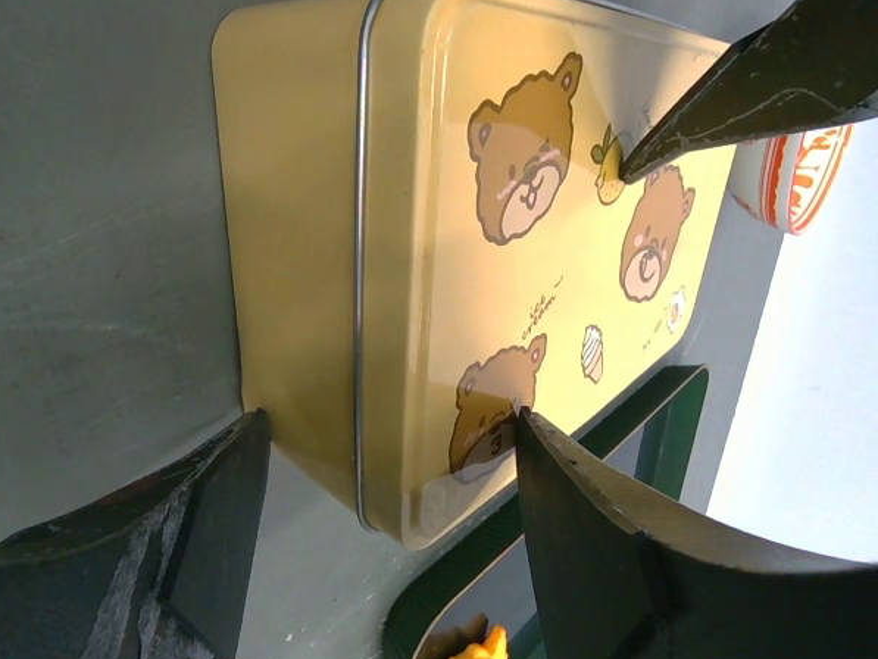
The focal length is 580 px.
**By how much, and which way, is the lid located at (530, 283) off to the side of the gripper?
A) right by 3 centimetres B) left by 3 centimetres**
A) right by 3 centimetres

